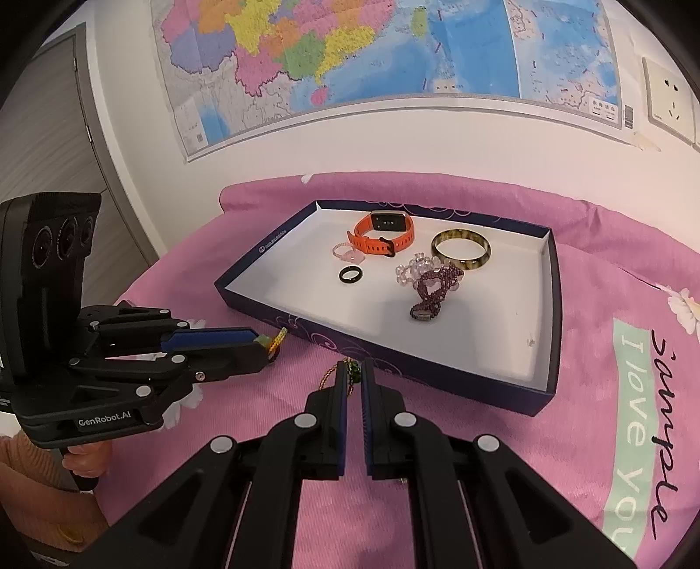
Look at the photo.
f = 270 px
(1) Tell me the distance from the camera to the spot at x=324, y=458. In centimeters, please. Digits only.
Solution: 6.8
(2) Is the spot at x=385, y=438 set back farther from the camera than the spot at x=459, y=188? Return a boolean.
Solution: false
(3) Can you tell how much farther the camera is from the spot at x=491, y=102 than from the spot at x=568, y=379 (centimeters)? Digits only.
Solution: 7.8
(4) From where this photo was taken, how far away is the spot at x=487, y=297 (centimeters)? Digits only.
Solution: 20.5
